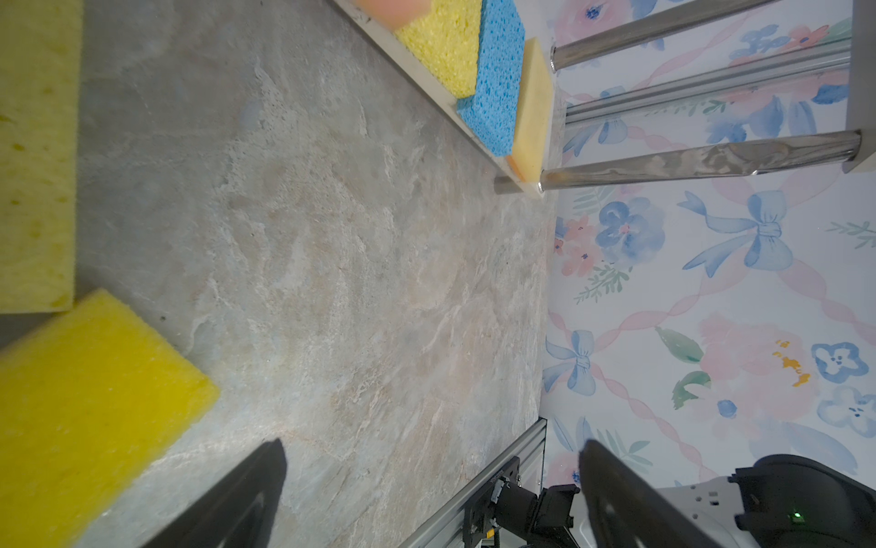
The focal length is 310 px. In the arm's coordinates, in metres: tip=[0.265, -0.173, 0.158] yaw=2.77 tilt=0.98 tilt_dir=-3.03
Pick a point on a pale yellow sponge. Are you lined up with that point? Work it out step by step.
Pale yellow sponge: pixel (439, 37)
Going straight down, the gripper lands at: (228, 361)
Gap right in the picture ≈ 0.095 m
Gap up in the picture ≈ 0.187 m
Picture right, in the arm's axes = (cos(yaw), sin(yaw)) = (cos(2.77), sin(2.77)) = (-0.932, 0.363)
Picture up, in the arm's axes = (-sin(yaw), cos(yaw)) = (-0.363, -0.932)
Move = gap right × picture right + gap up × picture up = 0.095 × (-0.932, 0.363) + 0.187 × (-0.363, -0.932) = (-0.156, -0.140) m
Target = tip + move = (0.265, -0.173) + (-0.156, -0.140) = (0.109, -0.313) m
Distance to move = √((-0.156)² + (-0.140)²) = 0.210 m
Lined up (within 0.02 m)? 0.210 ≥ 0.02, so no
